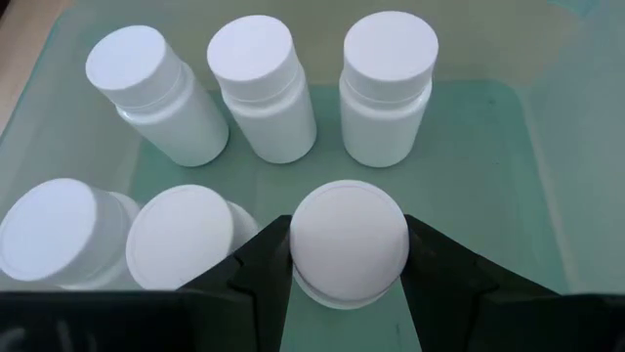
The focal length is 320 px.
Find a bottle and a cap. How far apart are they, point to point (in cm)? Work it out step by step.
Bottle: pixel (138, 72), depth ≈ 13.0 cm
Cap: pixel (392, 42), depth ≈ 11.7 cm
Difference across the image ≈ 10.2 cm
Depth difference = 13.0 - 11.7 = 1.3 cm
Total distance = √(difference across the image² + depth difference²) = √(10.2² + 1.3²) = 10.3 cm
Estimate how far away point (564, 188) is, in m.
0.158
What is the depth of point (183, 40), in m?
0.237
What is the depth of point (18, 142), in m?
0.217
